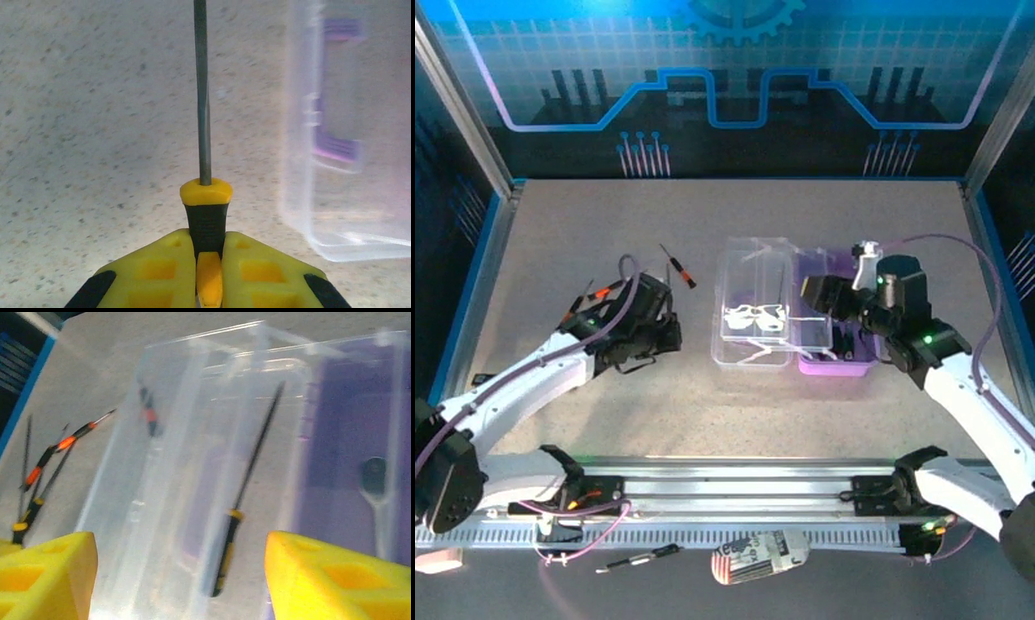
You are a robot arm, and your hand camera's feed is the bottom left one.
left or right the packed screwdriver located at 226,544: Right.
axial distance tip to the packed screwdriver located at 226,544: 9.2 cm.
